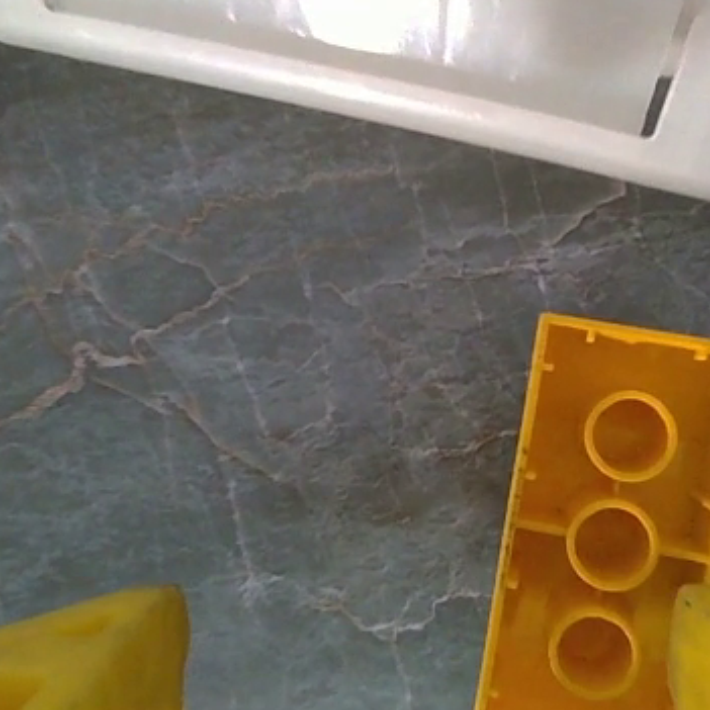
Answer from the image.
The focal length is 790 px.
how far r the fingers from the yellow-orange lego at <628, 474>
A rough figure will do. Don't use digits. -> four centimetres
